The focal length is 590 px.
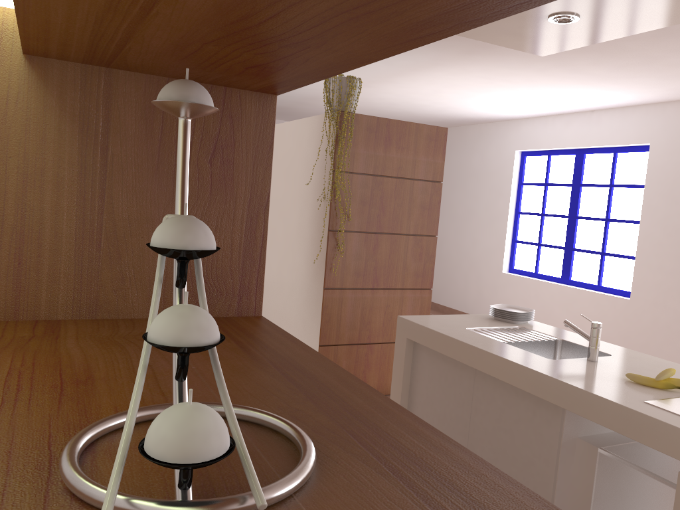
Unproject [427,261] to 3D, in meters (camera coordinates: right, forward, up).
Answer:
(0.65, 4.38, -0.05)

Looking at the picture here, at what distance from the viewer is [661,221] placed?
521 centimetres

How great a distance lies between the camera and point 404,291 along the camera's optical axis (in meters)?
4.32

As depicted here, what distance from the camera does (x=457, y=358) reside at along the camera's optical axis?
9.19ft

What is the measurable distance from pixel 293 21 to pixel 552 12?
2744 mm

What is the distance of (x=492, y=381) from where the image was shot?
265 cm

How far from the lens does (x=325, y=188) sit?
4055mm

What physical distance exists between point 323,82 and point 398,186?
73.4 inches

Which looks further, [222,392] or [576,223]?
[576,223]

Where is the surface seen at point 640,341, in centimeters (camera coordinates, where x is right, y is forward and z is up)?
(273, 535, -79)

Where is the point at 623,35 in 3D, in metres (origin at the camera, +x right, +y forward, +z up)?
(1.44, 2.99, 1.12)

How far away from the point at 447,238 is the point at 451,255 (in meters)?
0.26

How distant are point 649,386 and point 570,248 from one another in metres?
4.19

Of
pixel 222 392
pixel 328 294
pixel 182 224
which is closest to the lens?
pixel 222 392

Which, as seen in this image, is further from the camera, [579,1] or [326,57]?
[579,1]

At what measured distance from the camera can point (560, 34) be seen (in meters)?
3.06

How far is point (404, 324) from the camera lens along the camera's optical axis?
3213mm

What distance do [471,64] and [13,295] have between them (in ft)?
14.1

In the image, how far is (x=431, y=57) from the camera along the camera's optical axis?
430 centimetres

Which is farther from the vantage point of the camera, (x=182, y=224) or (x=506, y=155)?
(x=506, y=155)

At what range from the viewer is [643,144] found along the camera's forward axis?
5.42 m

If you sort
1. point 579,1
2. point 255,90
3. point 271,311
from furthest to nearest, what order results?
point 271,311, point 579,1, point 255,90

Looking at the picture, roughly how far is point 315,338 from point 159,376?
3.70 metres
